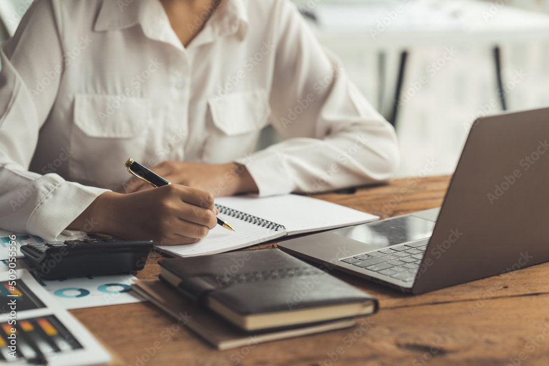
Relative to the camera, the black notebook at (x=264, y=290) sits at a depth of 673 millimetres.
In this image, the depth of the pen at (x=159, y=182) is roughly 919 millimetres.
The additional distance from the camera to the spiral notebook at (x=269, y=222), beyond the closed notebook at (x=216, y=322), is 252 millimetres.
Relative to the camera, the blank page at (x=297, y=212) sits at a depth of 991 millimetres.
